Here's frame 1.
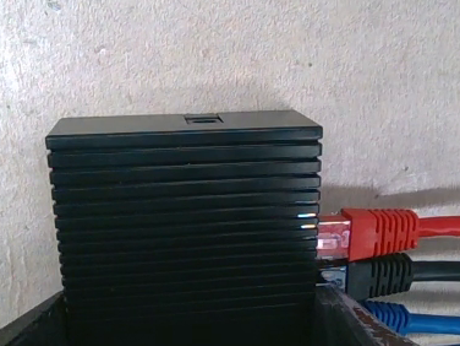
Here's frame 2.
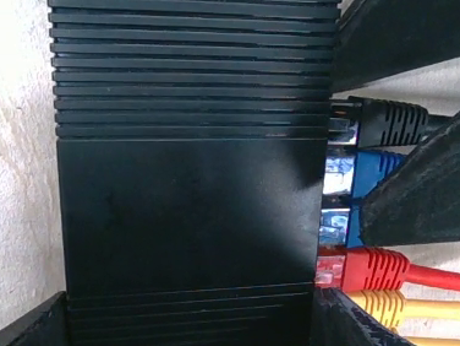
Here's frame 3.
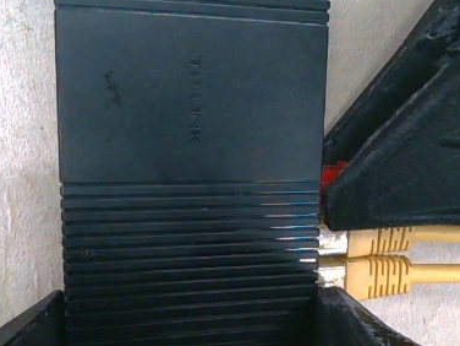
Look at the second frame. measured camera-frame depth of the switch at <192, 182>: 12.7 centimetres
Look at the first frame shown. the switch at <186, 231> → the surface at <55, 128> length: 4.0 centimetres
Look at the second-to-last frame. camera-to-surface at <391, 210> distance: 10.7 centimetres
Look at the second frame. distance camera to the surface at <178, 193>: 12.6 centimetres
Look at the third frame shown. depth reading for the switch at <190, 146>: 12.4 centimetres
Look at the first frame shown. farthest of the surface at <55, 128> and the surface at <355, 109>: The surface at <355, 109>
